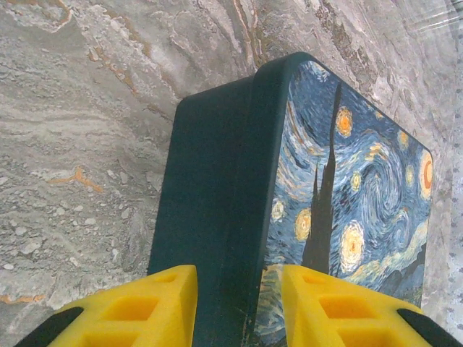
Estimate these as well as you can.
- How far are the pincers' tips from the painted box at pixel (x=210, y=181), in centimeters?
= 3.9
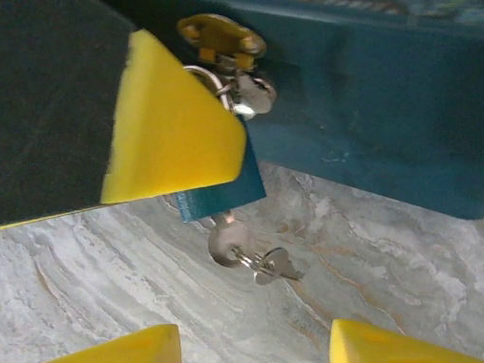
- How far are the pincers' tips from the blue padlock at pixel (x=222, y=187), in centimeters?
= 3.9
